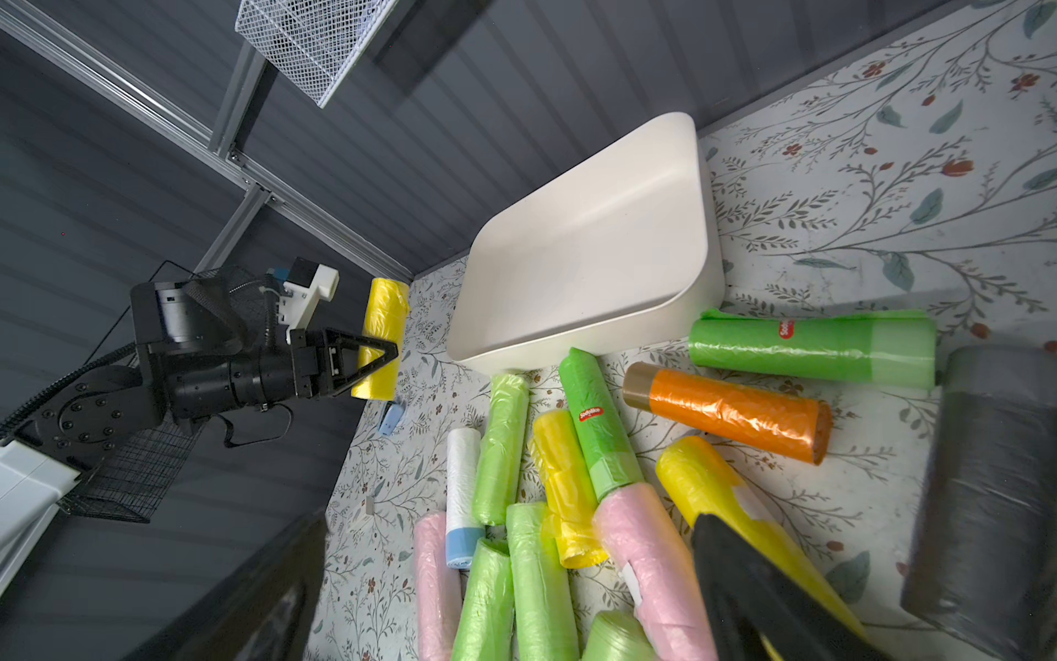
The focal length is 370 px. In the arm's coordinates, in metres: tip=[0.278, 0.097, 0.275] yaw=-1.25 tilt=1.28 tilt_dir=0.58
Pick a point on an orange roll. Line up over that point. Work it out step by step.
Orange roll: at (779, 423)
Where the gripper would land: (777, 623)
Gap right in the image: about 0.054 m
Gap up in the image: about 0.099 m
Image right, in the arm's axes = (cos(yaw), sin(yaw)) = (cos(-1.25), sin(-1.25)) = (0.315, -0.949)
Image up, in the arm's axes = (-sin(yaw), cos(yaw)) = (0.949, 0.315)
Move = gap right * image right + gap up * image up = 0.054 * (0.315, -0.949) + 0.099 * (0.949, 0.315) = (0.111, -0.020) m
Goal = tip + move = (0.278, 0.097) + (0.111, -0.020) = (0.389, 0.077) m
Distance to move = sqrt(0.111^2 + (-0.020)^2) = 0.113 m
Lined up before the move (within 0.02 m)? 0.113 >= 0.02, so no
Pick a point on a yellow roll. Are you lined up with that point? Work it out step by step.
Yellow roll: at (555, 446)
Where the gripper would land: (777, 623)
Gap right in the image: about -0.130 m
Gap up in the image: about 0.135 m
Image right, in the arm's axes = (cos(yaw), sin(yaw)) = (cos(-1.25), sin(-1.25)) = (0.315, -0.949)
Image up, in the arm's axes = (-sin(yaw), cos(yaw)) = (0.949, 0.315)
Move = gap right * image right + gap up * image up = -0.130 * (0.315, -0.949) + 0.135 * (0.949, 0.315) = (0.087, 0.166) m
Goal = tip + move = (0.278, 0.097) + (0.087, 0.166) = (0.365, 0.263) m
Distance to move = sqrt(0.087^2 + 0.166^2) = 0.187 m
Lined up (within 0.02 m)? 0.187 >= 0.02, so no
